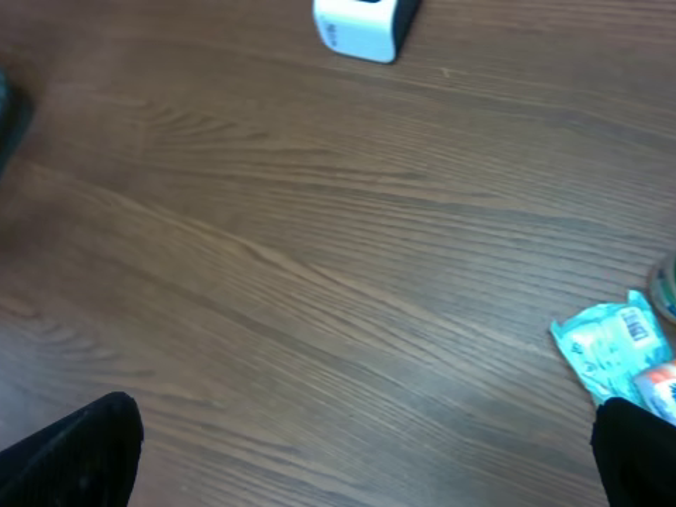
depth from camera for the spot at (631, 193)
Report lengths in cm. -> About 37.5 centimeters.
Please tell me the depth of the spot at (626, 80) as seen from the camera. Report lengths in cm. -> About 39.8 centimeters.
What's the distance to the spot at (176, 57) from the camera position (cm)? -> About 59.5 centimeters.
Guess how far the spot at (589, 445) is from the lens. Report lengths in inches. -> About 13.4 inches.
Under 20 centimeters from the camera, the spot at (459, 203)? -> No.
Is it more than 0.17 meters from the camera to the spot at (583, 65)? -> Yes.
